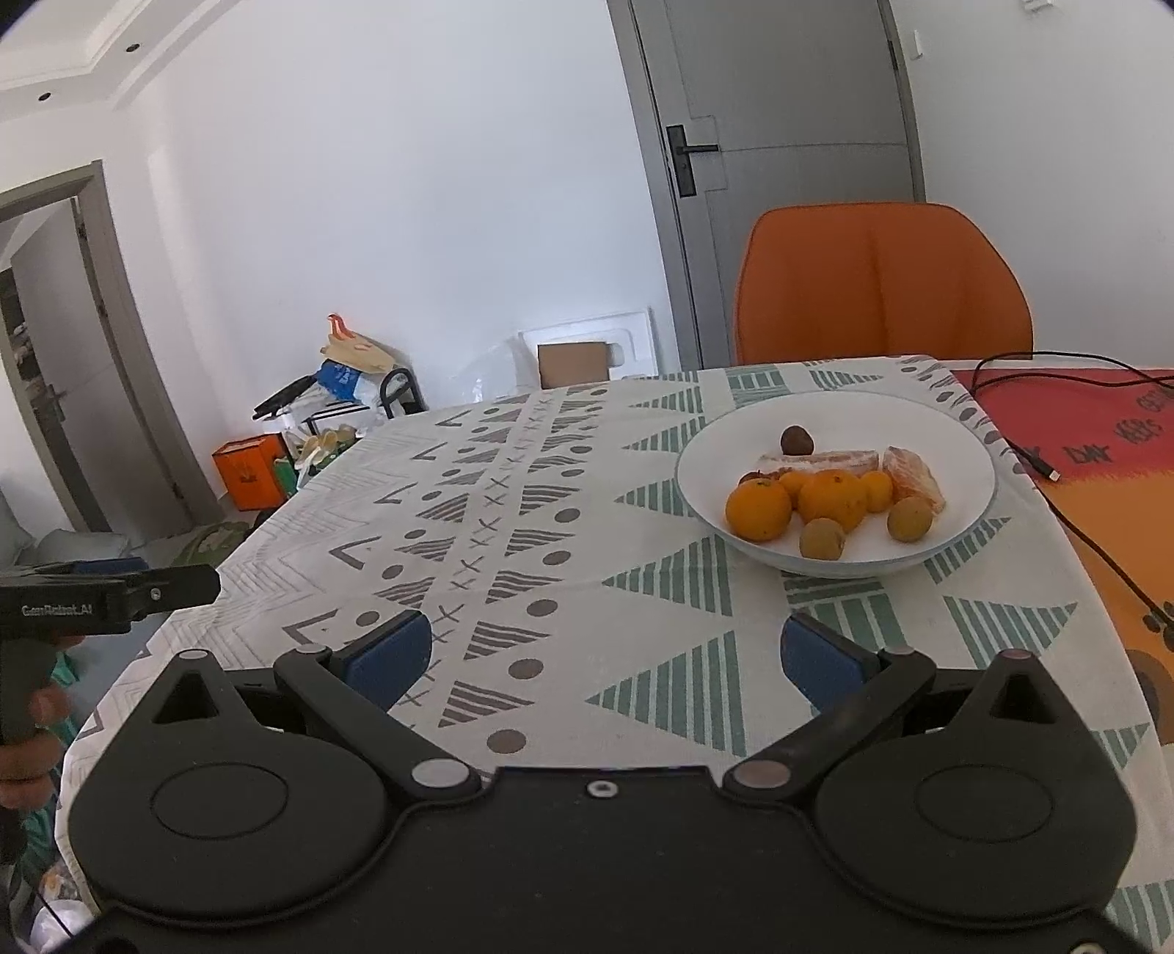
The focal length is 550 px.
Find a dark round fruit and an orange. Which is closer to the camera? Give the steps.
Dark round fruit: at (797, 442), depth ≈ 37.8 cm
Orange: at (756, 508), depth ≈ 30.4 cm
Depths: 30.4 < 37.8
Closer: orange
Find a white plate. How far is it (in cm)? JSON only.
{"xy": [841, 419], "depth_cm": 38.6}
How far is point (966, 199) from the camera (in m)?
1.084
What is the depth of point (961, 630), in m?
0.227
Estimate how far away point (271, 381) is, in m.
2.126
